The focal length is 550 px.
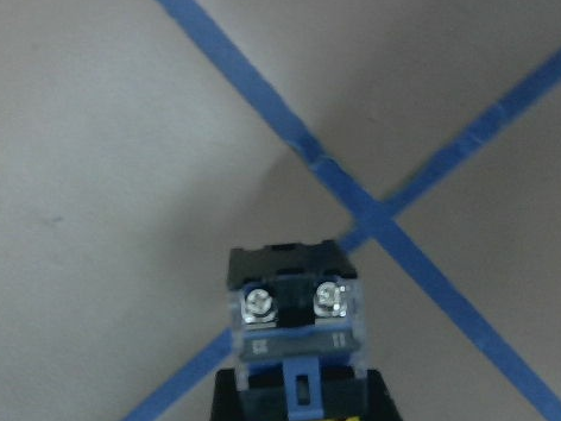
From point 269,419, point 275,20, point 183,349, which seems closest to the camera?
point 269,419

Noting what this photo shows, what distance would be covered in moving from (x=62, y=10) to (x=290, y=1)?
0.243 ft

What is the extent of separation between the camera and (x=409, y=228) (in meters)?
0.199

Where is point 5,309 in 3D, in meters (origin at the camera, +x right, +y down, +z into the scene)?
(-0.102, 0.037, 0.201)

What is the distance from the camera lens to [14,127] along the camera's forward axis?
0.604 ft

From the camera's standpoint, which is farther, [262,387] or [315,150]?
[315,150]

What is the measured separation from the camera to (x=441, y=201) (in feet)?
0.647

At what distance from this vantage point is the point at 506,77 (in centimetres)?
18.8

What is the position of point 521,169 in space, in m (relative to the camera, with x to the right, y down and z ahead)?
(0.083, -0.014, 0.195)

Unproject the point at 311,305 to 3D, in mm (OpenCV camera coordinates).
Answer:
(7, 22, 128)

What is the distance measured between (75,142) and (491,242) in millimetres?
151

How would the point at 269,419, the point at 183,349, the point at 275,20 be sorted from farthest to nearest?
1. the point at 183,349
2. the point at 275,20
3. the point at 269,419

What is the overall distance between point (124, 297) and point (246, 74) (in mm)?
93

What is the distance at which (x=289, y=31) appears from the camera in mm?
181

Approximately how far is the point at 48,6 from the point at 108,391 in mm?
142

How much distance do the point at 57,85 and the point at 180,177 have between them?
0.051 meters

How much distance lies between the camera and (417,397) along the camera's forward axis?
21.9cm

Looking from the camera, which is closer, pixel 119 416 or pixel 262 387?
pixel 262 387

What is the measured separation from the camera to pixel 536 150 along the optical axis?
0.194m

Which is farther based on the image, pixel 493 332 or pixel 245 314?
pixel 493 332

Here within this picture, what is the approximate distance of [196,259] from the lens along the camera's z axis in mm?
199

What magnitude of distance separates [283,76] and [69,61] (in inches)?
2.81

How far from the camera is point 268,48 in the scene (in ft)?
0.597
